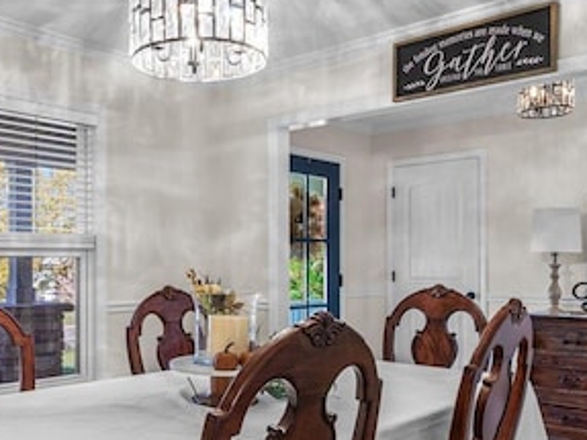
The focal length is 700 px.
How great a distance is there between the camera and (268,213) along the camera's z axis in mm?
4321

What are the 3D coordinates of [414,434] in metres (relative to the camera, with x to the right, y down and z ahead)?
(0.31, 0.56, 1.79)

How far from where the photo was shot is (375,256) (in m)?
6.22

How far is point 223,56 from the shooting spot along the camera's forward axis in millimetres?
2335

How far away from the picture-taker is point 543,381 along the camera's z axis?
15.3 feet

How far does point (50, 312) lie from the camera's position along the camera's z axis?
372cm

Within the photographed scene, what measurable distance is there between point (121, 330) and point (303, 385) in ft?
9.85

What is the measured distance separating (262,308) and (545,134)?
2525mm

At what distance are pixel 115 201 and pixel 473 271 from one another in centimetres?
302

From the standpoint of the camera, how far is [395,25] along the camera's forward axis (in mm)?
3720

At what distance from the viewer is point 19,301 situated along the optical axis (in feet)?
11.8

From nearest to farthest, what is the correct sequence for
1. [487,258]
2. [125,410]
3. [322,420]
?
[322,420] < [125,410] < [487,258]

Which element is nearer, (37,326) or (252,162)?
(37,326)

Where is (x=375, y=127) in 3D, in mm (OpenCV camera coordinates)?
(683, -776, 6161)

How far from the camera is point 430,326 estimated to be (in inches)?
115

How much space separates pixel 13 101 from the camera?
11.6 feet

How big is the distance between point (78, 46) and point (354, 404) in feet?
8.97

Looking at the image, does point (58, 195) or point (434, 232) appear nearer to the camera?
point (58, 195)

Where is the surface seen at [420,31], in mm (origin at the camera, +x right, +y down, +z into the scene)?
(629, -943, 3696)

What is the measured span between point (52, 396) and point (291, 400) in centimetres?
122

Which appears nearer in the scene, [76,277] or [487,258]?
[76,277]

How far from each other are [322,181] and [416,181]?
828 millimetres

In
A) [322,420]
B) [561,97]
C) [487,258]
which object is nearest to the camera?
[322,420]
